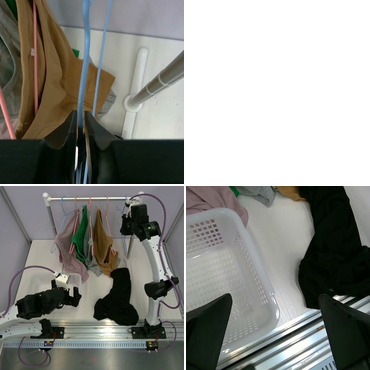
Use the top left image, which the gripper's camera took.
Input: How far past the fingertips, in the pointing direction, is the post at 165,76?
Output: 40mm.
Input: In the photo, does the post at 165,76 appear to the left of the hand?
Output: No.
